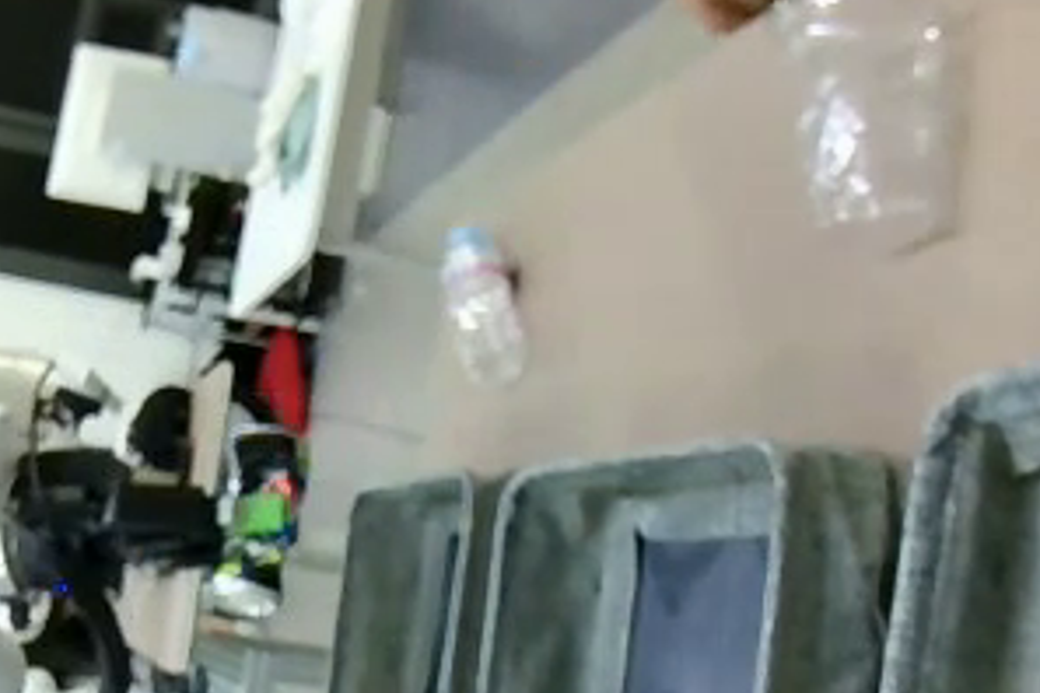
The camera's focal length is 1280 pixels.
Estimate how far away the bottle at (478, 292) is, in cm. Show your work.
Actual span ≈ 13.9 cm
Edges: (463, 227), (500, 388)
Span in the image = √((500 − 463)² + (388 − 227)²) = 165 px
Distance = focal length × actual span ÷ span in the image = 1280 × 13.9 ÷ 165 = 107.8 cm
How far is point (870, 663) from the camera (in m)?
0.511
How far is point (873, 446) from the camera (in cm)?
56.8
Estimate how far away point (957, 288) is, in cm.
52.3
